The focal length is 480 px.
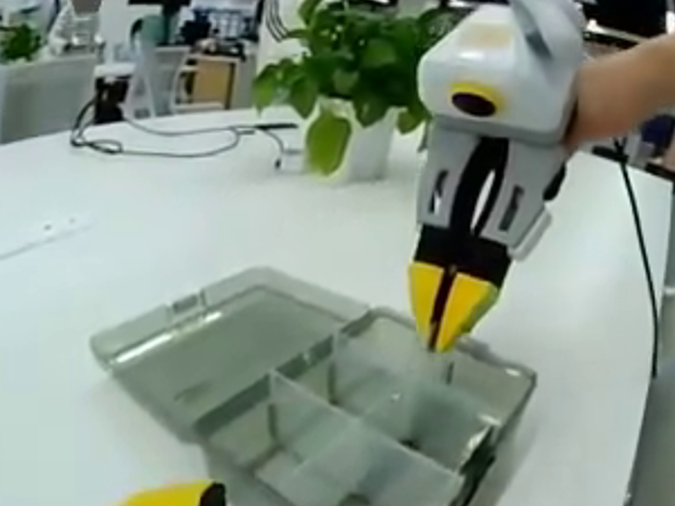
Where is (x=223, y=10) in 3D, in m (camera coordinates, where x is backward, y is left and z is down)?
(-4.907, 1.488, -2.743)

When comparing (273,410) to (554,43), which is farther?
(273,410)

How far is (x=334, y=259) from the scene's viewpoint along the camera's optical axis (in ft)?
1.613

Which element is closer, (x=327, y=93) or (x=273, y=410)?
(x=273, y=410)

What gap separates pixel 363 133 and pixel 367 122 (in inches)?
0.83

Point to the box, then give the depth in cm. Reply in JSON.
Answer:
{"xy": [316, 419], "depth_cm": 22.7}

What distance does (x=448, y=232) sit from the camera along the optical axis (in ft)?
0.839

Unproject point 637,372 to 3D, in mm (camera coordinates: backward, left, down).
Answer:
(-336, -251, 103)

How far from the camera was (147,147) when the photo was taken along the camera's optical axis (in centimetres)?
86.0

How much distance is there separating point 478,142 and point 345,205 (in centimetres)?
40.5

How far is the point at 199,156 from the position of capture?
0.822 m

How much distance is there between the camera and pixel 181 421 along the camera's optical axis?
0.225 m

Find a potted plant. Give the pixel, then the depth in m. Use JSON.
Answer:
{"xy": [340, 79], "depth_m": 0.676}

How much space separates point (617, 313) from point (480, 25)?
370 mm

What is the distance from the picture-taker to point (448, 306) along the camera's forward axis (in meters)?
0.248

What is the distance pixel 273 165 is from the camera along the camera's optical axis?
81.5 centimetres

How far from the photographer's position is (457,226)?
25.7 centimetres

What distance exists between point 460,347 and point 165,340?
7.61 inches
